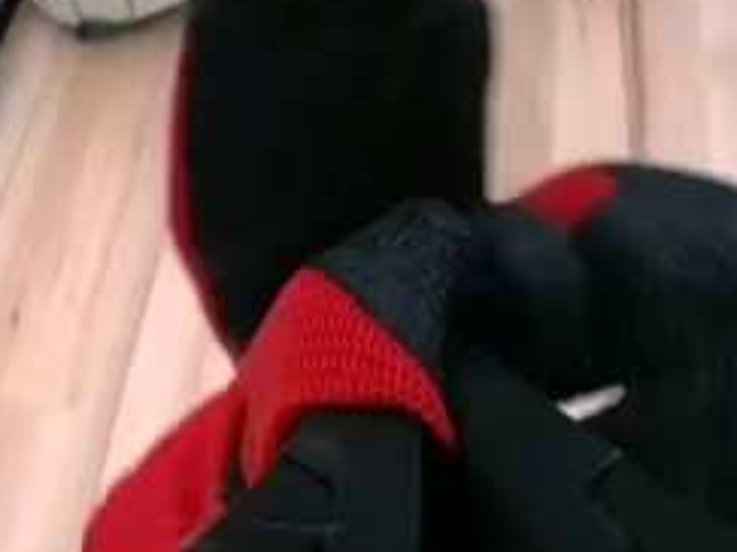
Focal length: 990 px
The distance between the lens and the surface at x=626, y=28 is 62.0 cm.
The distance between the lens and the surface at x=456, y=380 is 9.3 cm.
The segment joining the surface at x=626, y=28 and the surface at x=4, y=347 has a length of 41.8 cm.
